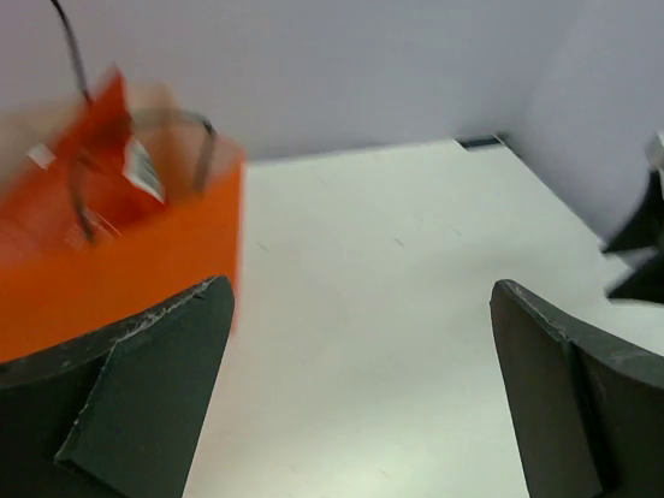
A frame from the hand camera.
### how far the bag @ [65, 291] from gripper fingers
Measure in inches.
9.3

